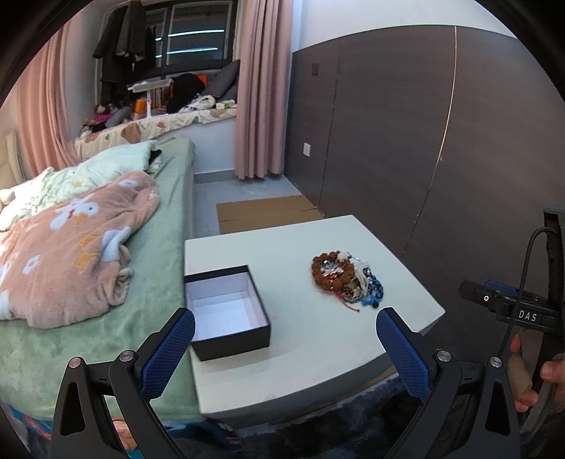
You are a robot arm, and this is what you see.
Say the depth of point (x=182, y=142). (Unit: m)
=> The camera is 1.266 m from point (x=182, y=142).
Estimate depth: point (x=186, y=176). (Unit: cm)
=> I'd estimate 87.1 cm.
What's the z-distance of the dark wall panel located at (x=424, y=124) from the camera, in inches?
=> Roughly 22.8 in from the viewpoint.
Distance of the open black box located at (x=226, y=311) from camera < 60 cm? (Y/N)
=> Y
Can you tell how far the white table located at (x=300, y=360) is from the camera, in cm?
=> That's 26.9 cm.
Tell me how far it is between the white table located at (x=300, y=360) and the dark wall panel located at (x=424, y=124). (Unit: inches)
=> I'd say 32.9 in.
